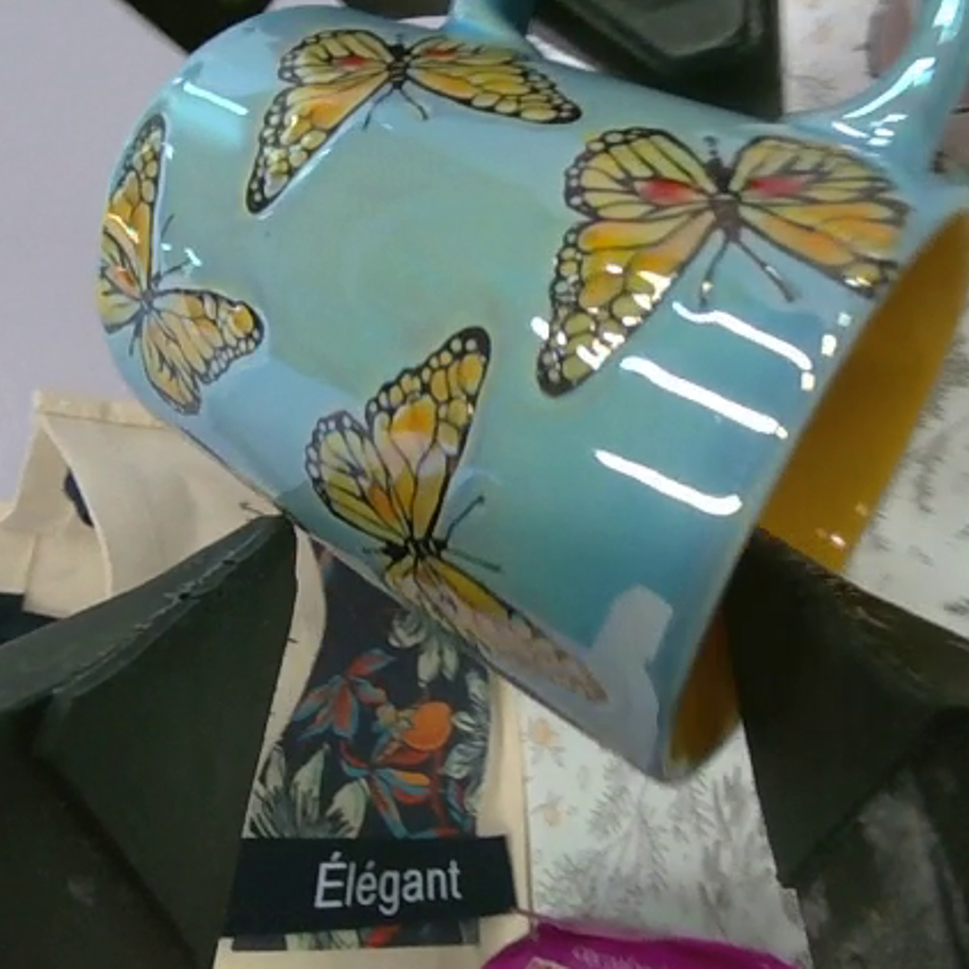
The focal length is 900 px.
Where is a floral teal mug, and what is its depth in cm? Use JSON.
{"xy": [540, 327], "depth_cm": 9.4}
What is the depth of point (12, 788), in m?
0.07
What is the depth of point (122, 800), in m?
0.08
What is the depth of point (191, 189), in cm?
12.3
